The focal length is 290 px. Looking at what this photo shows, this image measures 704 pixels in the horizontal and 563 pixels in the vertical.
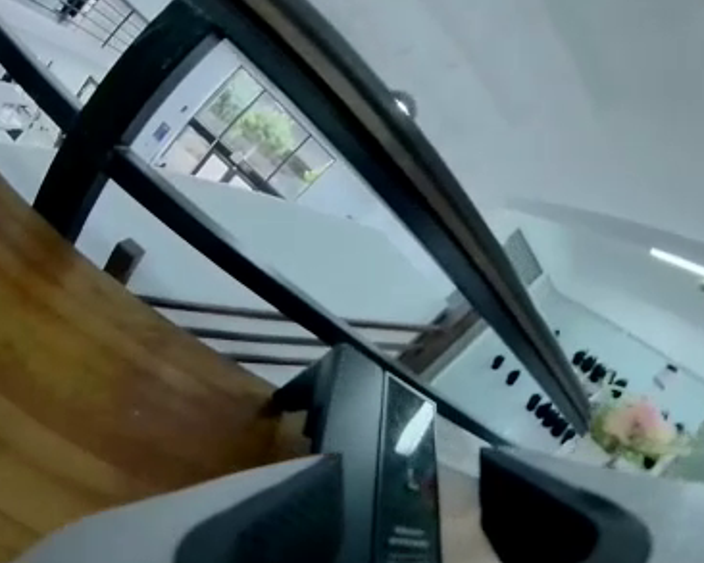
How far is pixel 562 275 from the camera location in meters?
3.598

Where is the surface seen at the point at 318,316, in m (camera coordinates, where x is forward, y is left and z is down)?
(0.391, 0.046, 0.046)

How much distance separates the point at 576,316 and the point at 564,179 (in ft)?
7.445

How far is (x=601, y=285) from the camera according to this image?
300.9 cm

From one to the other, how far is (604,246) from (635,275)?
0.523m

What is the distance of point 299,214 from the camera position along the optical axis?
196.8 cm

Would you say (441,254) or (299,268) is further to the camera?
(299,268)

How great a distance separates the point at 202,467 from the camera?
0.572 feet

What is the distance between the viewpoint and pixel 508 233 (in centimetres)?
361.7

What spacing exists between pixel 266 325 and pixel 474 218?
79.77 inches

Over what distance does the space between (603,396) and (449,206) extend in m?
0.410

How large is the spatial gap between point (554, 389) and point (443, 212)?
55.0 centimetres

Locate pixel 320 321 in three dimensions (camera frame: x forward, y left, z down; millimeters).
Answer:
(394, 44, 55)

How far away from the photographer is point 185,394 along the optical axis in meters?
0.218

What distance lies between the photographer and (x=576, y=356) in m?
3.023

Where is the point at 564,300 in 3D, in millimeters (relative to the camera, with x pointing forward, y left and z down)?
(3595, -3126, 228)

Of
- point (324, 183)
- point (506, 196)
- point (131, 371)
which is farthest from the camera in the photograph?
point (324, 183)

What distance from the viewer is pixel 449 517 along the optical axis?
315 millimetres

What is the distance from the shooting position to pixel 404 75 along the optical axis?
3531 millimetres

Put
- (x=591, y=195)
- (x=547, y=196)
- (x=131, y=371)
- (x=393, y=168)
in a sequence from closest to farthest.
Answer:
(x=131, y=371)
(x=393, y=168)
(x=591, y=195)
(x=547, y=196)

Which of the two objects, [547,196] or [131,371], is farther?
[547,196]

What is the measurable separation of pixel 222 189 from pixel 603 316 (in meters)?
4.535

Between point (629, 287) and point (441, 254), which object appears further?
point (629, 287)
